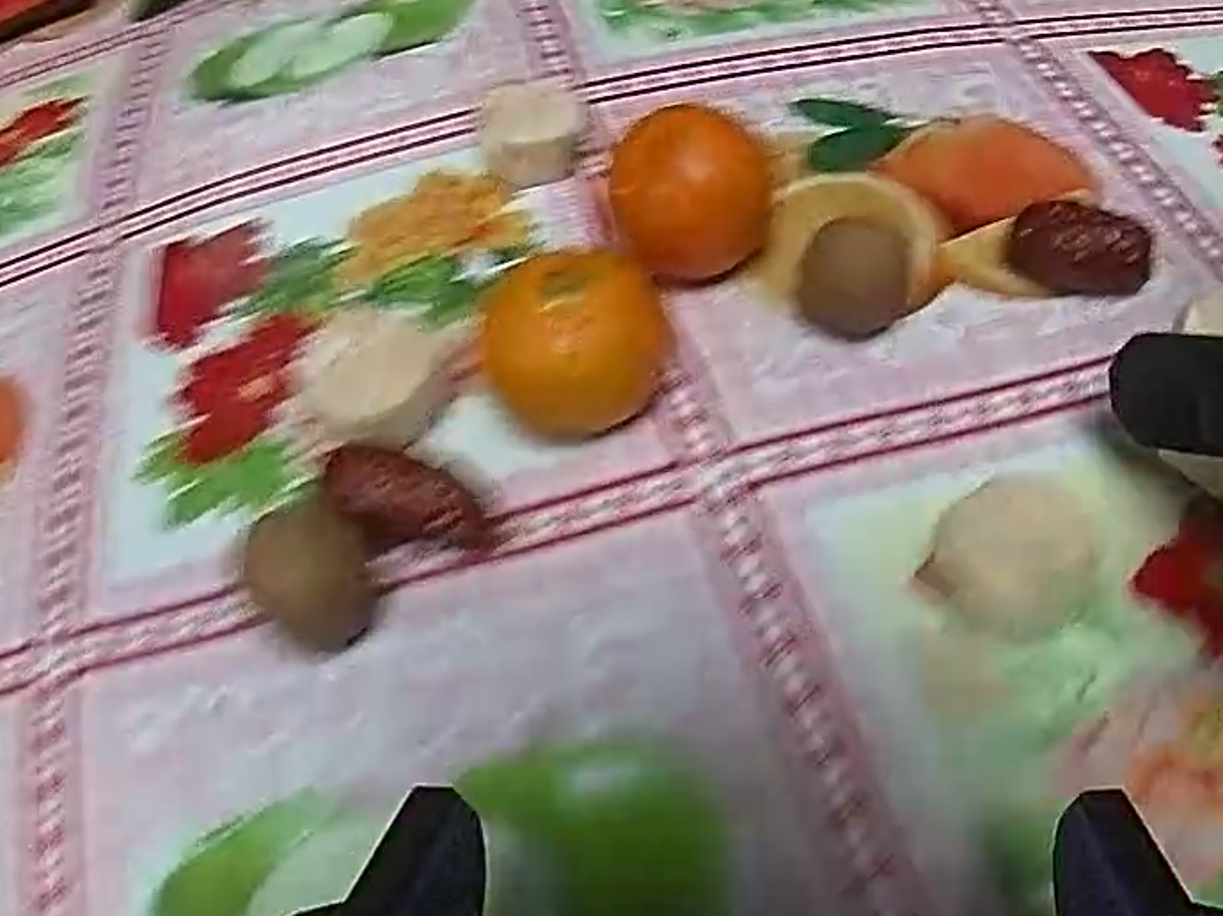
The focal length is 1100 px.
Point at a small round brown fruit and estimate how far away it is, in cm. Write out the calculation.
Position in the image: (854, 268)
Endpoints: (838, 336), (873, 224)
Apparent size = √((873 - 838)² + (336 - 224)²) = 117 px
Real size ≈ 2.1 cm
Depth = focal length × real size / apparent size = 1100 × 2.1 / 117 = 19.7 cm
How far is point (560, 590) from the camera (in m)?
0.165
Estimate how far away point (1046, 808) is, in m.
0.144
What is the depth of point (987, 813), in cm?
14.4
